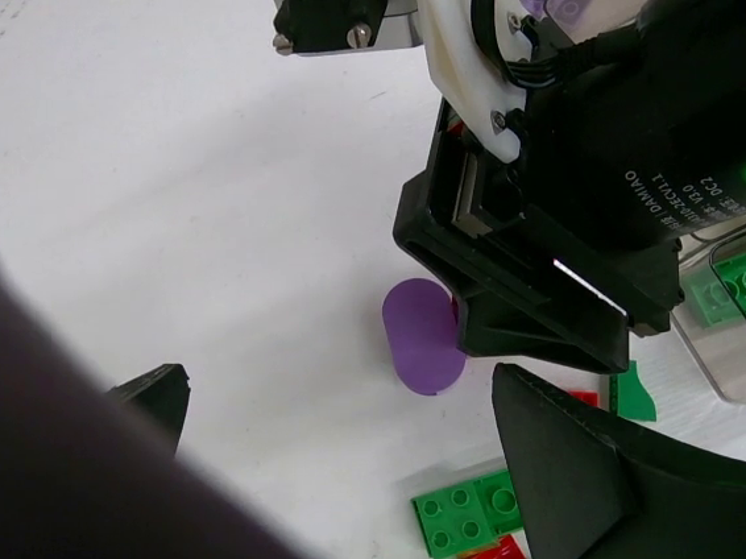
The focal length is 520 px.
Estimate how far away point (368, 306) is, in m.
0.319
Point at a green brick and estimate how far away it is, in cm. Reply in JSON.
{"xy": [631, 402], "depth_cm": 26.8}
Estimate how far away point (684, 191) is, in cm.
12.5
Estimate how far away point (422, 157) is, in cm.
33.3
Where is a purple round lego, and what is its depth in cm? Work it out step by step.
Position in the image: (421, 324)
Edge pixels: (409, 281), (438, 394)
Span in pixels = sqrt((438 - 409)^2 + (394 - 281)^2) = 117 px
Physical span: about 6.1 cm
Depth = focal length * physical span / span in pixels = 520 * 6.1 / 117 = 27.1 cm
